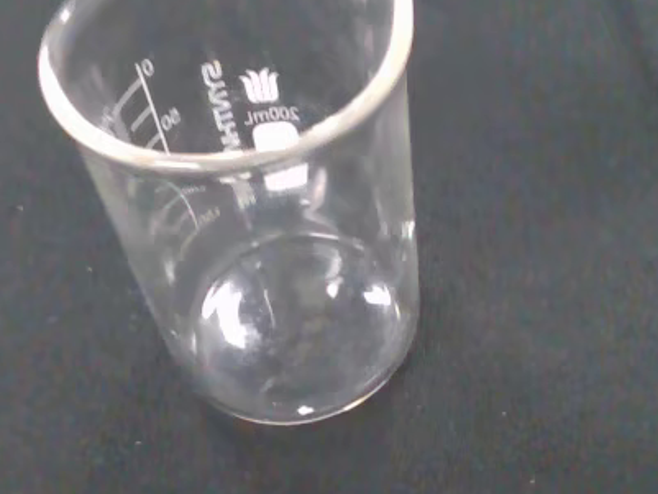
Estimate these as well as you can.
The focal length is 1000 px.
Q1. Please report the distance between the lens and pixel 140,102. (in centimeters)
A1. 21.1cm

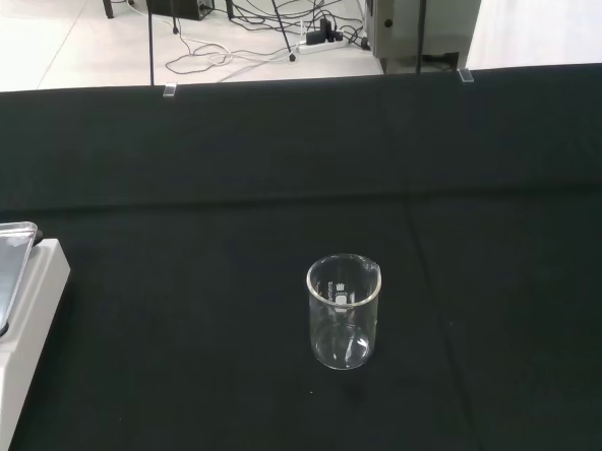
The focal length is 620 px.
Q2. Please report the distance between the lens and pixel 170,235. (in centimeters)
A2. 75.7cm

